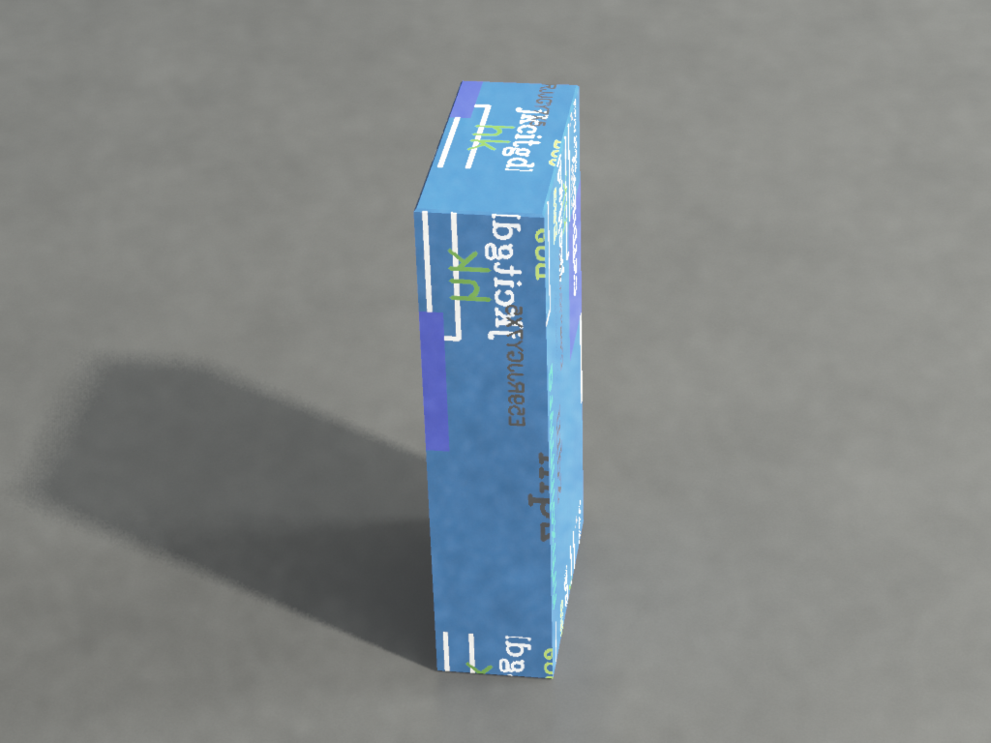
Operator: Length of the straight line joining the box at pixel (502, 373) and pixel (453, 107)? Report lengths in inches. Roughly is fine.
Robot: Best guess: 4 in.
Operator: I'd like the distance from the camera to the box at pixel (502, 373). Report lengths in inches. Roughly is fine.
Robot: About 29 in.
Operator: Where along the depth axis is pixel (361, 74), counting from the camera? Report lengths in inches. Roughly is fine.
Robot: 47 in or so.
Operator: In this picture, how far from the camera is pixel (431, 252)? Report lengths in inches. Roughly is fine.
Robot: Depth: 28 in.
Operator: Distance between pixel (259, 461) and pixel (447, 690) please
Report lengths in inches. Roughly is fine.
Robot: It's about 6 in.
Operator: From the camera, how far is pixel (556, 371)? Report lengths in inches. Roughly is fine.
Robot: 30 in, roughly.
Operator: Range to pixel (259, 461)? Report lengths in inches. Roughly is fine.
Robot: Roughly 36 in from the viewpoint.
